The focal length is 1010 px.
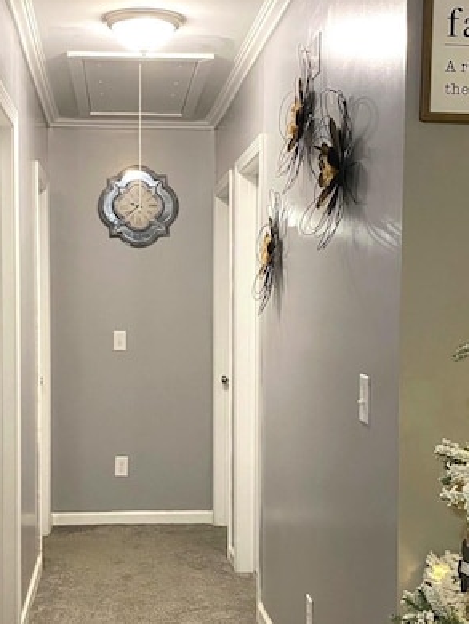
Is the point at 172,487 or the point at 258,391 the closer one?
the point at 258,391

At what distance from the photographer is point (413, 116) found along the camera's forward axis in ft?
7.61

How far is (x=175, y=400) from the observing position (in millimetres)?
6165

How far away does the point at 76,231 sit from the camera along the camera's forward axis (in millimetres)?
6076

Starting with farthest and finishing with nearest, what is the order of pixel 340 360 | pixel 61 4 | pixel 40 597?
pixel 40 597 → pixel 61 4 → pixel 340 360

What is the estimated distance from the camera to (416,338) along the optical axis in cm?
232

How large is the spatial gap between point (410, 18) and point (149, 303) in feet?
13.1

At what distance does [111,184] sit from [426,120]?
13.0ft

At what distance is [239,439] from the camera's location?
5.16 m

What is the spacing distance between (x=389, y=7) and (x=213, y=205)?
3.78 m

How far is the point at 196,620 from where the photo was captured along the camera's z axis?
14.2ft

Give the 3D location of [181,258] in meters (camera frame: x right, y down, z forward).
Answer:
(-0.32, -0.32, 6.17)

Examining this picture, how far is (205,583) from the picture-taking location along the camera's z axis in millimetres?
4888

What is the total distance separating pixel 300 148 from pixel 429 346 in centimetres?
126

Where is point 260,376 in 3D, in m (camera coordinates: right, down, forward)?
(0.11, 0.28, 4.39)

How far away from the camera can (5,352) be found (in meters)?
3.73

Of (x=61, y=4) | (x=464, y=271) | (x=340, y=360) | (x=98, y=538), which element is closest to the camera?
(x=464, y=271)

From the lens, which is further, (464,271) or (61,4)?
(61,4)

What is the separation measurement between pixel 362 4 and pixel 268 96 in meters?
1.49

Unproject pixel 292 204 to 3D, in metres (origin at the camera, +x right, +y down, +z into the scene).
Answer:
(0.20, -0.38, 3.63)

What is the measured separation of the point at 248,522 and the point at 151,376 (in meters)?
1.36

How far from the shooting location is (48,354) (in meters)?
5.80

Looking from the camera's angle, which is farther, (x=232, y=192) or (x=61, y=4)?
(x=232, y=192)
